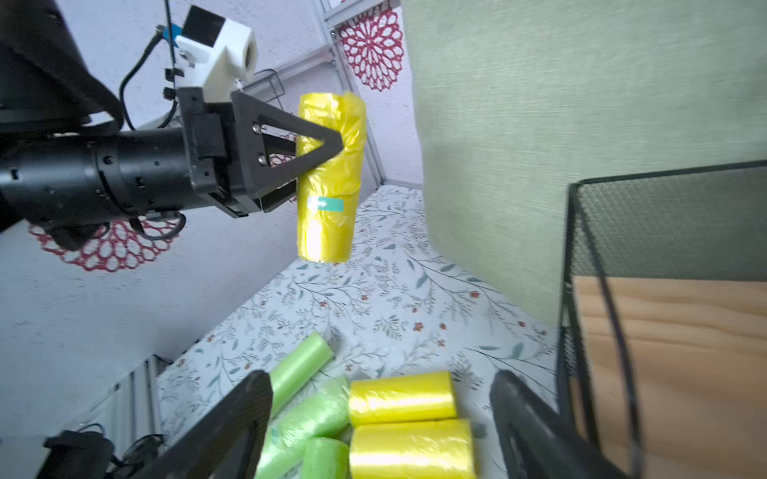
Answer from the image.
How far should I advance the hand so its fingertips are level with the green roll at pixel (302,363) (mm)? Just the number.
222
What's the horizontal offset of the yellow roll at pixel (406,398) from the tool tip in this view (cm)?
3.0 to the right
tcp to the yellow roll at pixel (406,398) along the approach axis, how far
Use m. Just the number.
0.147
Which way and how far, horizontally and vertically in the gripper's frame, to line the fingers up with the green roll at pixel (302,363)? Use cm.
12.2 to the left and 26.1 down
